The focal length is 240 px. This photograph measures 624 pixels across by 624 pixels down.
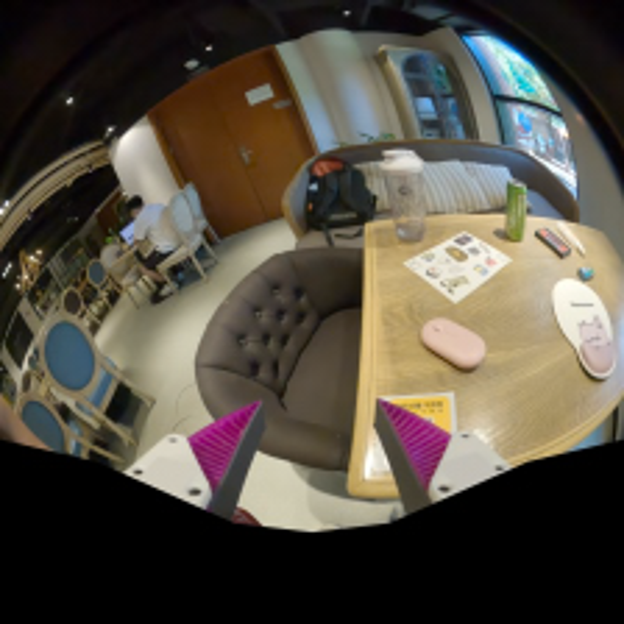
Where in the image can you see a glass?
(410, 227)

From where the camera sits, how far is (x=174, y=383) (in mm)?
1395

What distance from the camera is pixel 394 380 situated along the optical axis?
31.2 centimetres

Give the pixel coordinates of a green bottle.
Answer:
(513, 210)

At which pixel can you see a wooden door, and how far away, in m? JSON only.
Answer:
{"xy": [238, 126], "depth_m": 2.237}

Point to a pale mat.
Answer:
(591, 327)

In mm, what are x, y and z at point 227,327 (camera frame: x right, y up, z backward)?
(-212, -39, -581)

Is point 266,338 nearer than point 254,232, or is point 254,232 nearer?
point 266,338

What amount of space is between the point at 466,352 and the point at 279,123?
3.086 m

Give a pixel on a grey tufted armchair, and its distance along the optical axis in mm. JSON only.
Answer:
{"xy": [279, 330], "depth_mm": 703}

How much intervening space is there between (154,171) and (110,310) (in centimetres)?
239.6

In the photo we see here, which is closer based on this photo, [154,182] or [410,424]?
[410,424]

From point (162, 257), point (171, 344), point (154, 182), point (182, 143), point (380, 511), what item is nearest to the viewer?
point (380, 511)

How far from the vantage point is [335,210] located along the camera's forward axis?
116.7 centimetres

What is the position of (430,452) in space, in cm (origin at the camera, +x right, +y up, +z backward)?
(5.2, -6.2, -8.4)

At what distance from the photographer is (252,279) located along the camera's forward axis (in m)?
0.684

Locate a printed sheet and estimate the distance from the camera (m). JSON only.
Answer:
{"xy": [458, 266], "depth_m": 0.421}

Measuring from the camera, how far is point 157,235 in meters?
1.963

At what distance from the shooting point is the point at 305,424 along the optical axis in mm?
430

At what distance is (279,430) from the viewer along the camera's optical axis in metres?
0.398

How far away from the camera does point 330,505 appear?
69.9 centimetres

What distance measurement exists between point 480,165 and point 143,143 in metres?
3.968

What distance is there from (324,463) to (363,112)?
3.049m
